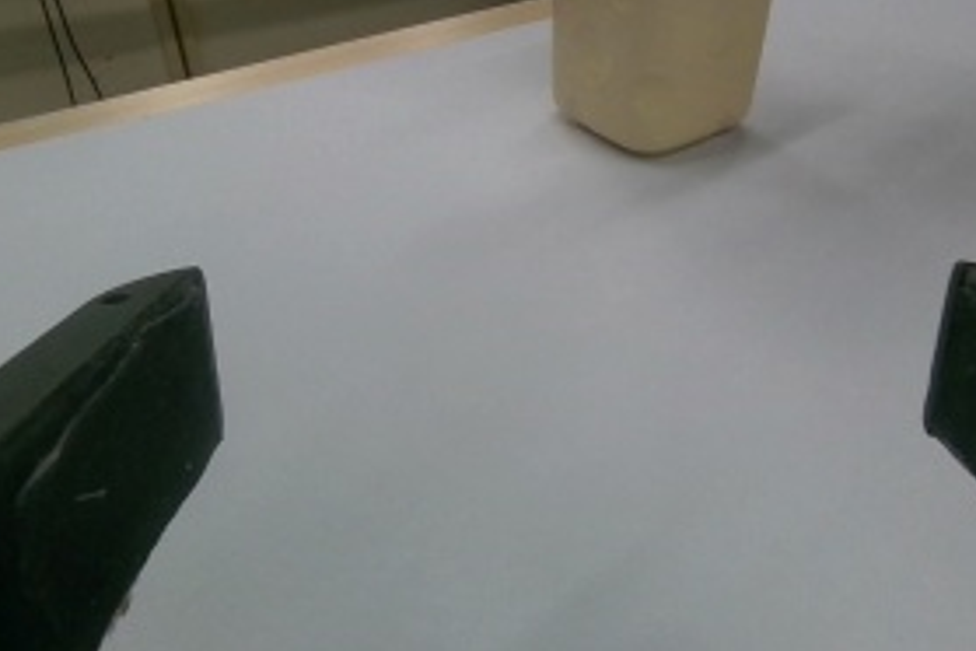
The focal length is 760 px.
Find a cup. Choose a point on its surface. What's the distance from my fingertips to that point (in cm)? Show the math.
Where the fingertips would meet: at (563, 295), depth ≈ 11.4 cm
Cup: at (666, 12), depth ≈ 31.6 cm
Forward = object depth - fingertip depth = 31.6 - 11.4 = 20.2 cm
Right of the fingertips ≈ 6.0 cm
Down from the fingertips ≈ -10.5 cm
Distance = √(forward² + right² + down²) = √(20.2² + 6.0² + (-10.5)²) = 23.5 cm
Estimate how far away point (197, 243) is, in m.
0.306
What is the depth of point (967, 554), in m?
0.188
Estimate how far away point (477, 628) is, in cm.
17.5
